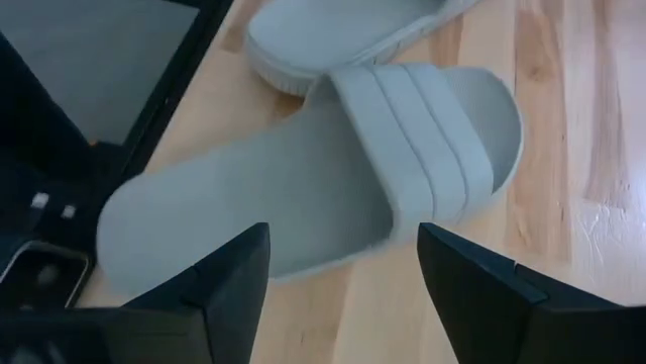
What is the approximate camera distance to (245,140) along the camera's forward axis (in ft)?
0.657

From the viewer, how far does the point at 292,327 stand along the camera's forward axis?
17.8 cm

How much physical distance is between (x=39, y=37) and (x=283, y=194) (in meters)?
0.232

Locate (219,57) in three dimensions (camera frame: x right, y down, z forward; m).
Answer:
(-0.078, -0.095, 0.249)

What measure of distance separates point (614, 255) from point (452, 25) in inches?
8.03

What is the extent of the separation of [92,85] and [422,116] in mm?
229

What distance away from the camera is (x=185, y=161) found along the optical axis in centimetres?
19.6

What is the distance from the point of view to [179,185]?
0.192m

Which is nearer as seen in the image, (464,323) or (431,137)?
(464,323)

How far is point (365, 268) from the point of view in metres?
0.192

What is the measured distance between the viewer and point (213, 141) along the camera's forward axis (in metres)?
0.223

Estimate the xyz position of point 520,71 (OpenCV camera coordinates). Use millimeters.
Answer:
(158, -88, 259)

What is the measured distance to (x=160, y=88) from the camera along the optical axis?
23.4 centimetres

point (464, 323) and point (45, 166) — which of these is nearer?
point (464, 323)

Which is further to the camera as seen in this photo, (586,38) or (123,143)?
(586,38)

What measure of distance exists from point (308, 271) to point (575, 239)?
0.570 ft

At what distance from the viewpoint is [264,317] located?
0.588ft
